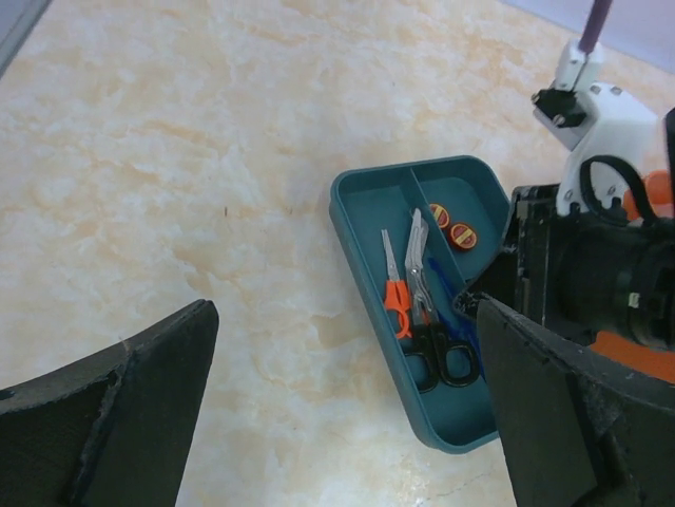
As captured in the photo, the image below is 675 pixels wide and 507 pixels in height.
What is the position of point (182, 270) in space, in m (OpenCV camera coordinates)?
(-0.123, 0.014, 0.364)

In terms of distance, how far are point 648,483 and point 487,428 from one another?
280 millimetres

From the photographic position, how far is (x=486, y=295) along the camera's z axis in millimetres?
308

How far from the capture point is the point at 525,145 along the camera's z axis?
49.5cm

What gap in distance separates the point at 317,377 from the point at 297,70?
0.977 ft

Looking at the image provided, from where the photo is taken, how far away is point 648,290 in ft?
0.661

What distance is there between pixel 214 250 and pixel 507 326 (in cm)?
29.5

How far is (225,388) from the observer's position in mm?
343

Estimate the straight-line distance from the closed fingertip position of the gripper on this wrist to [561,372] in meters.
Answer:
0.073

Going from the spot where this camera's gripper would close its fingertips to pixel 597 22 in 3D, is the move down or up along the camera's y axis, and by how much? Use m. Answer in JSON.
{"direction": "up", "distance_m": 0.125}

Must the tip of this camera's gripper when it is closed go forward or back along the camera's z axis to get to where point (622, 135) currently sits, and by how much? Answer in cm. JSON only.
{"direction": "forward", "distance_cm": 7.7}

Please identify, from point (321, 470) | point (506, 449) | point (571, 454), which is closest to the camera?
point (571, 454)

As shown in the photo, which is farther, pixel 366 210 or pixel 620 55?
pixel 620 55

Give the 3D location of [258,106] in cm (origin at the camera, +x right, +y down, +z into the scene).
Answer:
(-7.4, -13.9, 43.0)

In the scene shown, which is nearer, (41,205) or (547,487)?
(547,487)

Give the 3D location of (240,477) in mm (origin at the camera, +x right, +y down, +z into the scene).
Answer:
(-69, 161, 326)

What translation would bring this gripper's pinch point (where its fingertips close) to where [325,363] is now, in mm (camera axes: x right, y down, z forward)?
(-12, 69, 217)

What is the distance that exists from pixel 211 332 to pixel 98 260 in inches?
9.97

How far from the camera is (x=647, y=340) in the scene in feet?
0.682

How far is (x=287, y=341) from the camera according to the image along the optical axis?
365mm

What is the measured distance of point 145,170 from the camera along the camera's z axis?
0.384 metres

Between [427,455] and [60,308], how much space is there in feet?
0.989

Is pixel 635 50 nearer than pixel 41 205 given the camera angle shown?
No

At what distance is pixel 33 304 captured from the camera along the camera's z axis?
33.1 centimetres

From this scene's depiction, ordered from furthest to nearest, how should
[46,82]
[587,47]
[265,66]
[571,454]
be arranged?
[265,66]
[46,82]
[587,47]
[571,454]

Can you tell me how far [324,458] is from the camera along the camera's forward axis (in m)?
0.343

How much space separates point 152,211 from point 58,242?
0.235ft
